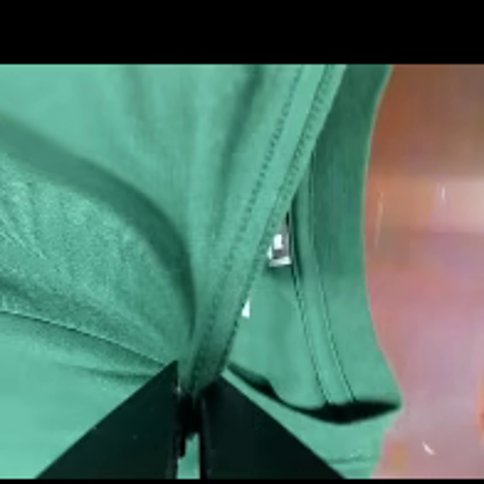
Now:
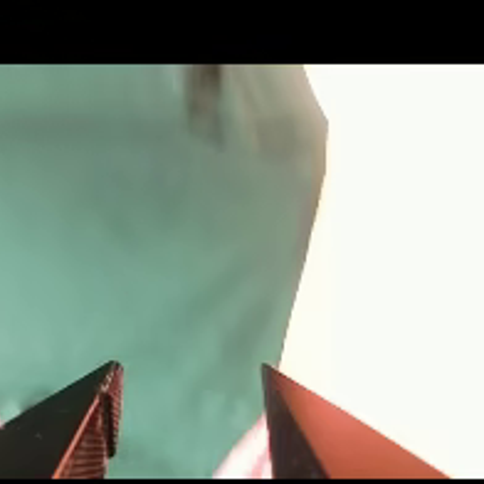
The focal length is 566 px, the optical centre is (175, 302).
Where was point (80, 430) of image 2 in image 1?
on the gripper
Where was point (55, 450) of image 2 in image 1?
on the gripper
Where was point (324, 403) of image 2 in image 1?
on the gripper
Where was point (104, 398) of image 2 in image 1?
on the gripper
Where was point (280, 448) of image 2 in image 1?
on the gripper
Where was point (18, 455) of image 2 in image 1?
on the gripper
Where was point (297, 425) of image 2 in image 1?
on the gripper
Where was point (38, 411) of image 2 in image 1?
on the gripper
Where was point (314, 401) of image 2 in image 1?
on the gripper
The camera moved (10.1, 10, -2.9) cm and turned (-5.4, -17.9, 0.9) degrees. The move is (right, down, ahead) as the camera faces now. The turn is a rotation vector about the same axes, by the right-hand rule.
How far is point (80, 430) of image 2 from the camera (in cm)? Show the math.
Match in image 1: it moves with the camera, so can't triangulate
Estimated depth: about 14.8 cm
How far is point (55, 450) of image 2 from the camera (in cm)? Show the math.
Match in image 1: it moves with the camera, so can't triangulate
Estimated depth: about 13.2 cm
